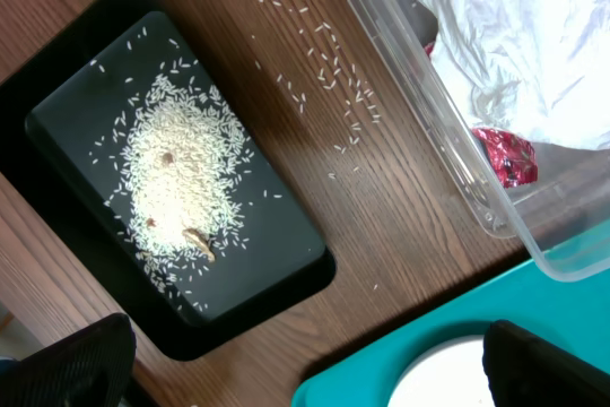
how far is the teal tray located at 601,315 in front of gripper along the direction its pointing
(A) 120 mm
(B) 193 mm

(B) 193 mm

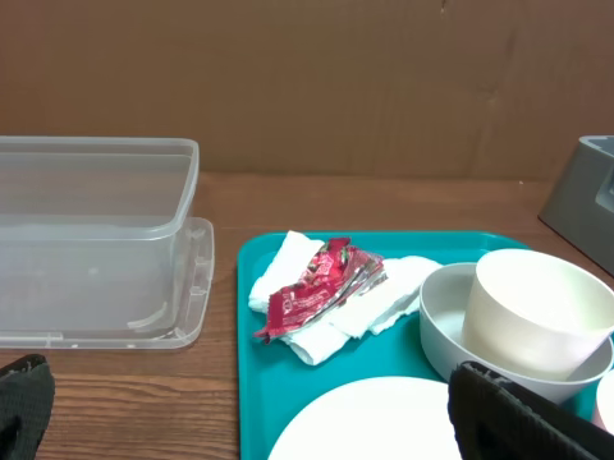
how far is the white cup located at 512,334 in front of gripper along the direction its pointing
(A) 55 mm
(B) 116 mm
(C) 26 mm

(B) 116 mm

